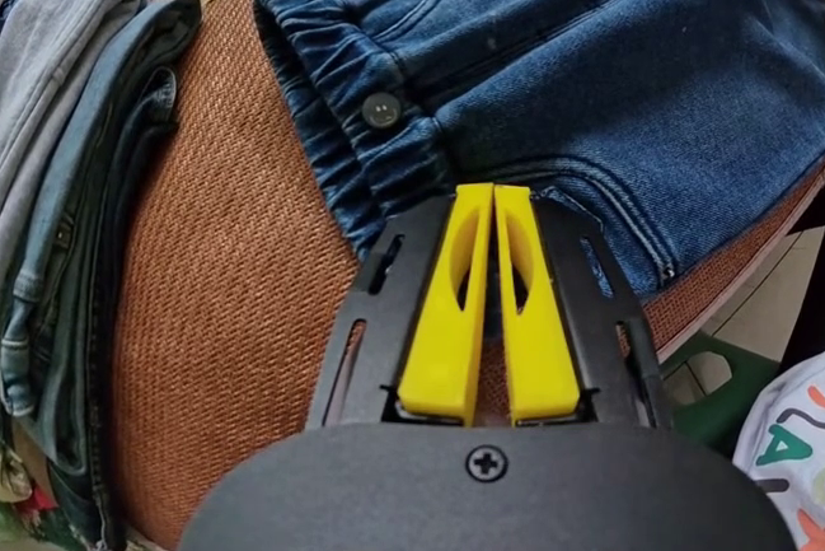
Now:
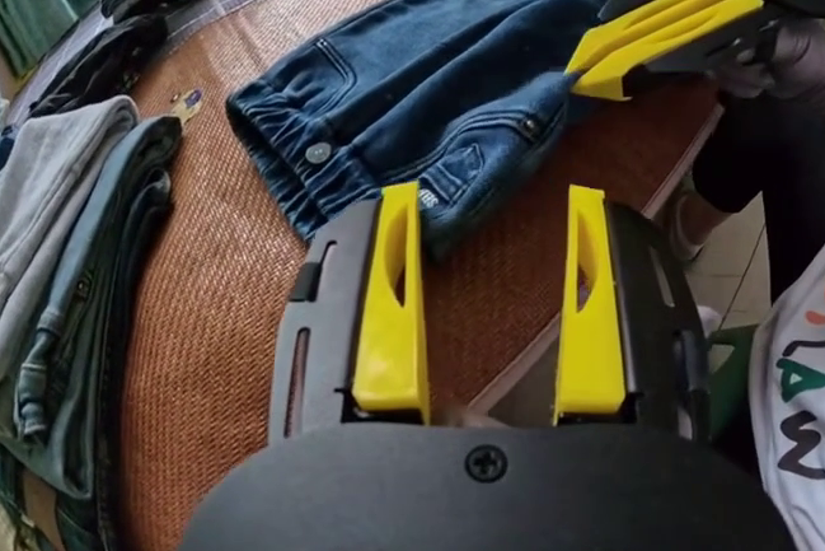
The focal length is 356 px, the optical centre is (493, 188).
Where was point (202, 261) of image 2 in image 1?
[208, 219]
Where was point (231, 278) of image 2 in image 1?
[246, 256]
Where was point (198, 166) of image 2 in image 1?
[214, 72]
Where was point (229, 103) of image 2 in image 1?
[261, 0]
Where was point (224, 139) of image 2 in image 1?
[250, 41]
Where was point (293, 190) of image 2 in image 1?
[336, 152]
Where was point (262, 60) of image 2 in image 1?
out of view
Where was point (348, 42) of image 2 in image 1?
out of view
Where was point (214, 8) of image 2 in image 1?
out of view
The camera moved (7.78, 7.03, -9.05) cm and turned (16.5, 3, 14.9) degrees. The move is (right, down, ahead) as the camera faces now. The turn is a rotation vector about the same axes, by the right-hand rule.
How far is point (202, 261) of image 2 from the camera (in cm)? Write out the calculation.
In image 1: (208, 219)
Lens distortion: too large to triangulate
Depth ~ 28.4 cm
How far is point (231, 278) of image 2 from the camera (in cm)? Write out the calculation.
In image 1: (246, 256)
Lens distortion: too large to triangulate
Depth ~ 27.2 cm
